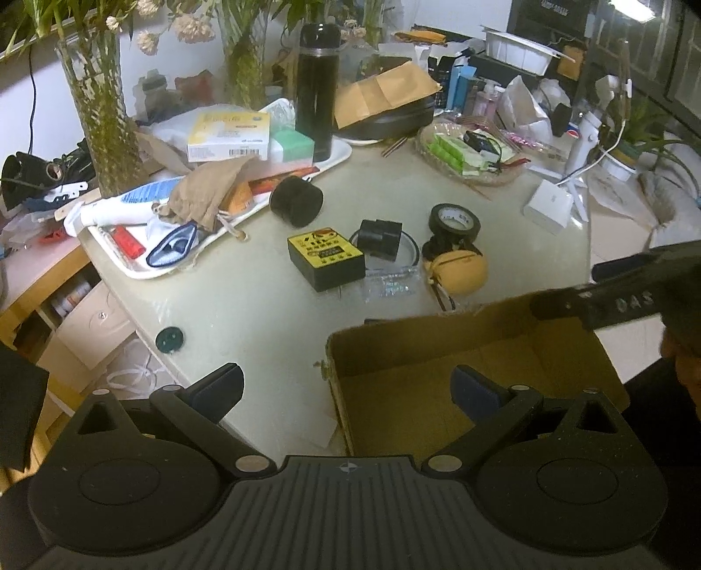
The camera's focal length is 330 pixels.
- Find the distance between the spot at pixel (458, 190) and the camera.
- around 0.517 metres
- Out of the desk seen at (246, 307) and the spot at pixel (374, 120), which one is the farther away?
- the spot at pixel (374, 120)
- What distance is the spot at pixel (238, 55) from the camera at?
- around 0.417 metres
